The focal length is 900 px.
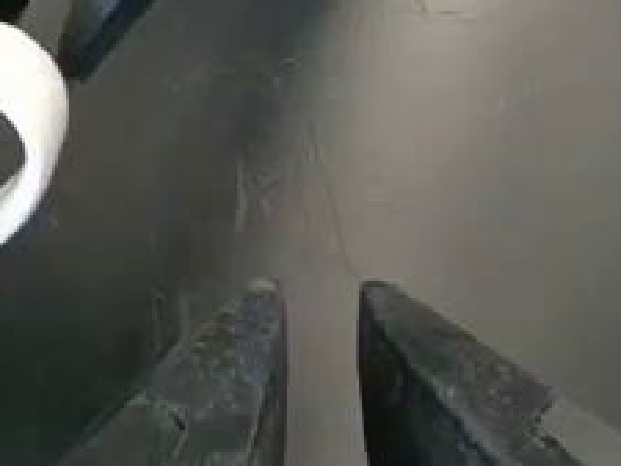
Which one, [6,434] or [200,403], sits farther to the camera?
[6,434]

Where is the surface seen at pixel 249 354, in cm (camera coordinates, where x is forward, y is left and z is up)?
(8.4, 0.6, -1.1)

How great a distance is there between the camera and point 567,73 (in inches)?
12.90

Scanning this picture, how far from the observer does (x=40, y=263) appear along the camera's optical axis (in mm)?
228

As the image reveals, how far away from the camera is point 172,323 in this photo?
0.23m

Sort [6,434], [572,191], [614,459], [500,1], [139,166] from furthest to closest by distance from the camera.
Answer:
[500,1] > [572,191] > [139,166] > [6,434] > [614,459]

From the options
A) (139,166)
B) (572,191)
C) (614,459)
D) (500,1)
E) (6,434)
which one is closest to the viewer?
(614,459)

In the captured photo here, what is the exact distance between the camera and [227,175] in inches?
10.30

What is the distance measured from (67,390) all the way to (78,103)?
95 millimetres

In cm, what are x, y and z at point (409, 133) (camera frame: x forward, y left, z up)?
(28.9, -3.1, 3.2)

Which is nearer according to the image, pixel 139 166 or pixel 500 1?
pixel 139 166

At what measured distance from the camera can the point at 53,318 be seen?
220mm

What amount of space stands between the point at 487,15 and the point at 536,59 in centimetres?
2.6

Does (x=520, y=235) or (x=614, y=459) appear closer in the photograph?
(x=614, y=459)

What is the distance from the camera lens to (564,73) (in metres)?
0.33

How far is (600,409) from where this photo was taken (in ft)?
0.80

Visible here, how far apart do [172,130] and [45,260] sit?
60 millimetres

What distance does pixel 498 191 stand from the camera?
28.2 centimetres

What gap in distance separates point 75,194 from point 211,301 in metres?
0.05

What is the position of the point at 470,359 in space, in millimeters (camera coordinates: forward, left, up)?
(85, -15, -12)

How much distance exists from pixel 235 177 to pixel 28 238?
63 millimetres

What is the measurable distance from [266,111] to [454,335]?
7.74 inches

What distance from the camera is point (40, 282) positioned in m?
0.23
